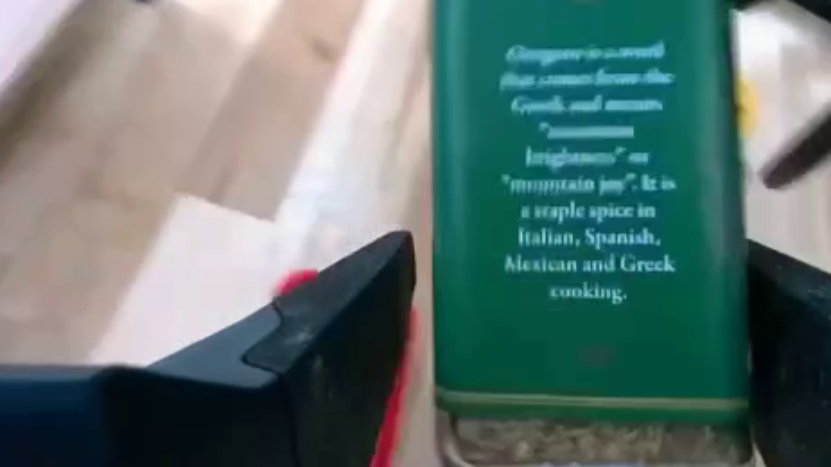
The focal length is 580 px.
Could you estimate how far the green-lidded jar at (x=591, y=342) is from the fingertips of the gripper? Use a full sentence.
=> The Euclidean distance from the gripper fingertips to the green-lidded jar at (x=591, y=342) is 1.4 in.
